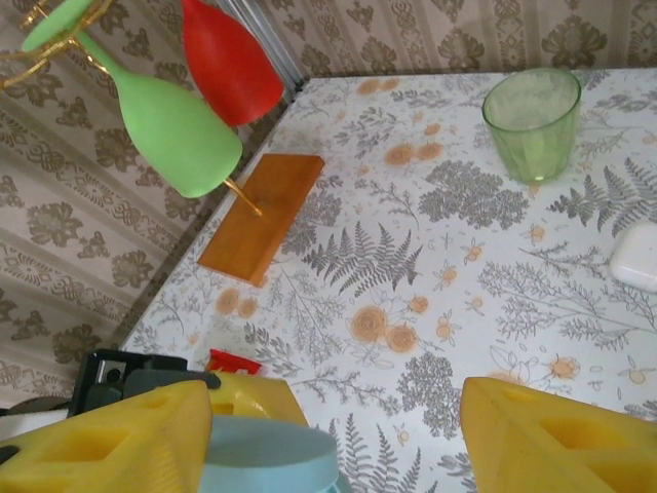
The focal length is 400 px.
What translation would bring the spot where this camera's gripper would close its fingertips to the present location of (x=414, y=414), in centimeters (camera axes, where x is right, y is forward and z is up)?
(7.4, 26.8, -11.6)

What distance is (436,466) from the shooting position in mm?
331

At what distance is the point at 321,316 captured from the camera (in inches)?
18.27

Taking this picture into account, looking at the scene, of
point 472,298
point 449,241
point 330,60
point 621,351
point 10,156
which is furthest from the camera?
point 330,60

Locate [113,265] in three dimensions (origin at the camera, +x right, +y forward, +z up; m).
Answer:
(-0.354, 0.646, -0.031)

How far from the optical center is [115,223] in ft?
2.08

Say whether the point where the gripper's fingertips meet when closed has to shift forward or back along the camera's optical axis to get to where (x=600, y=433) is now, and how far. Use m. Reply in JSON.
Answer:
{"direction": "back", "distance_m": 0.025}

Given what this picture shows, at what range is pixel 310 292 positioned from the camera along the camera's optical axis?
1.607 ft

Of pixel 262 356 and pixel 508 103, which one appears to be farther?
pixel 262 356

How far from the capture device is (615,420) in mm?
68

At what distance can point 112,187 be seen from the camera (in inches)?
24.33

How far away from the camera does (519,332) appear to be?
0.35m

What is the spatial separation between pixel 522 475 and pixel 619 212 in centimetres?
39.0

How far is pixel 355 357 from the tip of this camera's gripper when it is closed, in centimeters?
33.4

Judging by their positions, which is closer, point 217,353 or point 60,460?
point 60,460

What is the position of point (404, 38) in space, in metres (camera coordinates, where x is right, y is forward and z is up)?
(0.110, 0.596, 0.310)

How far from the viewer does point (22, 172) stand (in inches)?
20.84

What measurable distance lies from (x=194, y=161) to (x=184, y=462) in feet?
1.07

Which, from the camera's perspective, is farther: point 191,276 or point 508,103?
point 191,276

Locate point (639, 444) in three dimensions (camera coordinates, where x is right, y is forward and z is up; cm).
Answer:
(4.8, 6.1, -3.1)

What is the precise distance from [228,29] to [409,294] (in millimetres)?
320

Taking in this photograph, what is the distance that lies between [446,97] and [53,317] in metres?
0.66

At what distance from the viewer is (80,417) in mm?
73

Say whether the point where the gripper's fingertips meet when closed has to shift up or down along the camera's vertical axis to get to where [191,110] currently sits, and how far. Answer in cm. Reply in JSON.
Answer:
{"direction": "up", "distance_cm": 15.6}

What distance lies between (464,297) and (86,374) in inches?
12.93

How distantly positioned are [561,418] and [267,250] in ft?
1.61

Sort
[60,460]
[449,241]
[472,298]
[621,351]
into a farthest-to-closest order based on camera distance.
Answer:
[449,241] → [472,298] → [621,351] → [60,460]
